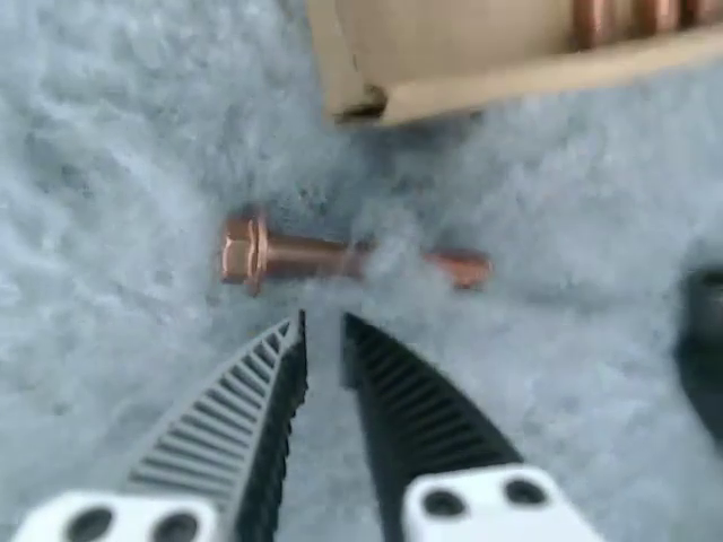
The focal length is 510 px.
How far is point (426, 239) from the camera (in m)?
0.141
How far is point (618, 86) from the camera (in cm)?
14.5
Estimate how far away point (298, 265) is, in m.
0.131
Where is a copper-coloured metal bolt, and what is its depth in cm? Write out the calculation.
Location: (591, 25)
Endpoints: (574, 24), (616, 24)
Size in pixels = 616 - 574 = 42 px
Real size ≈ 1.2 cm
Distance = focal length × real size / size in pixels = 510 × 1.2 / 42 = 14.6 cm
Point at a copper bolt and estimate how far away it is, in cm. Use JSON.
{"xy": [257, 254], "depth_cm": 12.6}
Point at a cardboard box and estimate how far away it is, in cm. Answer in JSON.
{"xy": [400, 61], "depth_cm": 13.3}
